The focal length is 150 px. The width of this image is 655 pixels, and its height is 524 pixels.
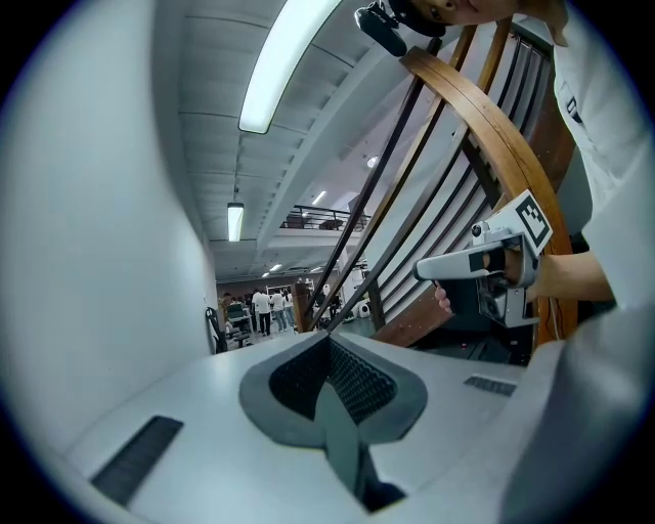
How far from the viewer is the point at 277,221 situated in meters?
2.520

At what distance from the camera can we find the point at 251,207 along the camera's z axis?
7.513 ft

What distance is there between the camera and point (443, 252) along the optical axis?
5.586 feet

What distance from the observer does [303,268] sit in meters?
5.741

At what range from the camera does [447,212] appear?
64.24 inches

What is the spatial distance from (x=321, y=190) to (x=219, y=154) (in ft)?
13.011

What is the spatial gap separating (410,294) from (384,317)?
2.370 ft

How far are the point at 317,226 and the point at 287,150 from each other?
3537 millimetres

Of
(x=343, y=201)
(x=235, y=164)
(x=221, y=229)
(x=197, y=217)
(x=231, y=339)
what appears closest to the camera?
(x=235, y=164)

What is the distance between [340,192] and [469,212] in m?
4.242

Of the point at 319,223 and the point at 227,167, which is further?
the point at 319,223

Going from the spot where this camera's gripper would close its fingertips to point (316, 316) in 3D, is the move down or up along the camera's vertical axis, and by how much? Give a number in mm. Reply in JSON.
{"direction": "down", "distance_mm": 547}

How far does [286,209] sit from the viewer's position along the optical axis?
219.2cm

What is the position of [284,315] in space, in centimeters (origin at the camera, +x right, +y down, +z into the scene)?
(-161.8, 213.4, 548.0)

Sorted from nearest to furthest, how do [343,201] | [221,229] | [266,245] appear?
[221,229] → [266,245] → [343,201]

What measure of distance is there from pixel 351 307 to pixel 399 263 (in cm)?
151.4

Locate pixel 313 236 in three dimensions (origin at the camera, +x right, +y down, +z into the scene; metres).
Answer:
(-0.398, -0.641, 4.474)

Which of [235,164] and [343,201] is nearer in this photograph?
[235,164]

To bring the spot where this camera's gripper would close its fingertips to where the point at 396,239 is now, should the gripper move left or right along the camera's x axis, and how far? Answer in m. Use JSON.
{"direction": "right", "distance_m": 0.362}

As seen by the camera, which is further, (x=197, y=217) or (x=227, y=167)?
(x=197, y=217)

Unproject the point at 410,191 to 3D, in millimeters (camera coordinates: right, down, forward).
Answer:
(1290, -1035, 2113)

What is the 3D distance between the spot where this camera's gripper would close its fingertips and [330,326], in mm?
1373

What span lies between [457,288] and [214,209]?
2800 mm

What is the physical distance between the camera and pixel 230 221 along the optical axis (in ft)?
6.073

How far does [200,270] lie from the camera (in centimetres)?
201.3

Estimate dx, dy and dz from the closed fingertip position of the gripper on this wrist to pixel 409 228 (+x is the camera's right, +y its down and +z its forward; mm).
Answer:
(408, -205, 609)

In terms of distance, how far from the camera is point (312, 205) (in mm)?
5206
